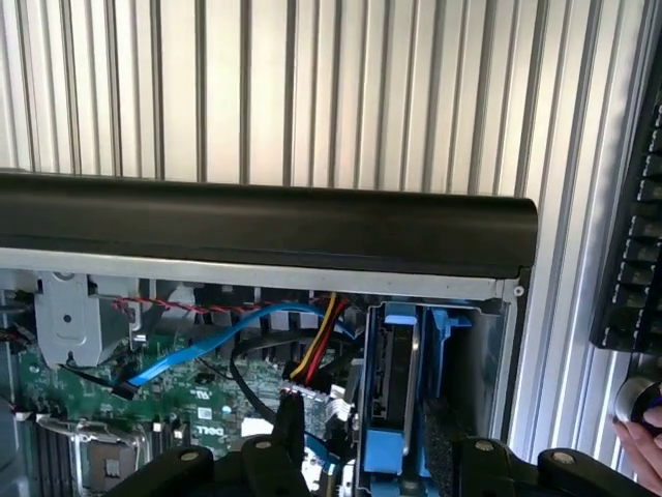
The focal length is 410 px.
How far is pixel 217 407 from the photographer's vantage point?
1.268 feet

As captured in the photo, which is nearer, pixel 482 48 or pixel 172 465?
pixel 172 465

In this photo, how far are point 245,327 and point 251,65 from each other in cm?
22.4

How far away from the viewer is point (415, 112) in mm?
347

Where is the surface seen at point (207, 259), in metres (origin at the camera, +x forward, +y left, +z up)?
(0.204, 0.061, -0.003)

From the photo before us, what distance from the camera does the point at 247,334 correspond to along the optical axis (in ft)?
0.955

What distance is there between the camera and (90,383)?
392mm

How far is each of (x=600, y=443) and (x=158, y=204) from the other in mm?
445

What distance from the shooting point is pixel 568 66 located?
331mm

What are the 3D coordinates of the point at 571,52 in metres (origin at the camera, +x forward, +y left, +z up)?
(0.329, -0.197, 0.164)

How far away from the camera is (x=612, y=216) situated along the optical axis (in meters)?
0.351

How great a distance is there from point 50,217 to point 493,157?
325 mm

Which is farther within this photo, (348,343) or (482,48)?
(482,48)

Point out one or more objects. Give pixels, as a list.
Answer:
- blue cable (211, 345)

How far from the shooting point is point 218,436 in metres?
0.392

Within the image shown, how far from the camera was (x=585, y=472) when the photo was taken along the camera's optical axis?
3.34 inches

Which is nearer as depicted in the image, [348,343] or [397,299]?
[397,299]

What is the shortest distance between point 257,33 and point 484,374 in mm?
319
